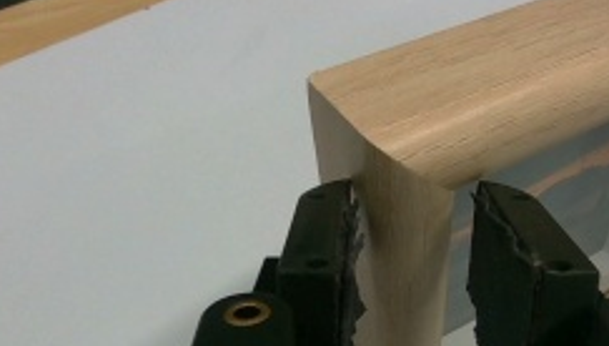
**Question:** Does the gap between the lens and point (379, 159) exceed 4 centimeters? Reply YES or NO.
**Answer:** YES.

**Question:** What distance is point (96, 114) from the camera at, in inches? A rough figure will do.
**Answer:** 11

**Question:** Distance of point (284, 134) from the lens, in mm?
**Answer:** 271

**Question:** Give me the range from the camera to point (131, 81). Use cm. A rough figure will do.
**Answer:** 31

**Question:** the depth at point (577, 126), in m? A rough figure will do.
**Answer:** 0.10

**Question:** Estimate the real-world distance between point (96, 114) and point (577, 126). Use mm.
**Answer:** 249

